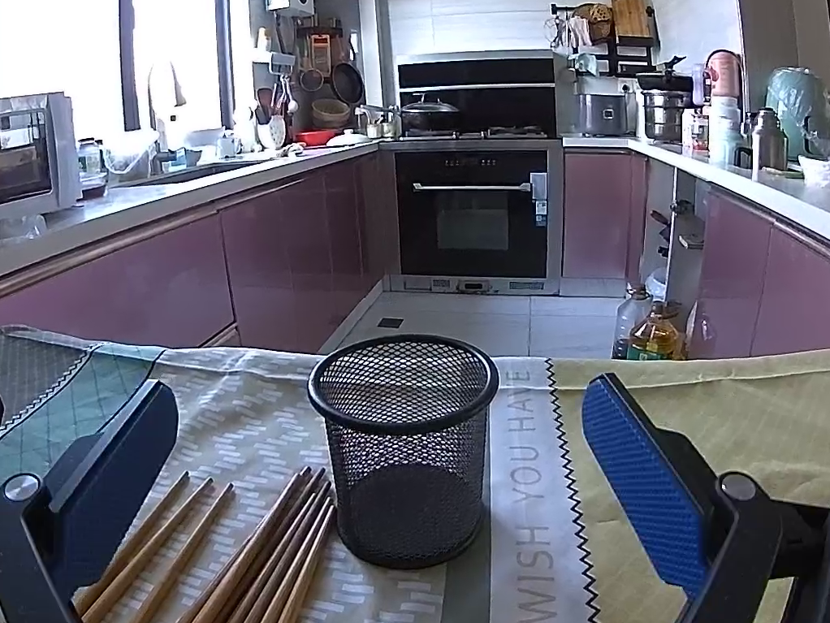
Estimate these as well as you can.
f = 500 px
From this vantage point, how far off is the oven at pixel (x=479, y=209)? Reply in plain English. The oven at pixel (x=479, y=209) appears at a camera distance of 240 cm.
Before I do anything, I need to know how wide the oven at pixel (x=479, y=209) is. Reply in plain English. For the oven at pixel (x=479, y=209), the width is 81 cm.
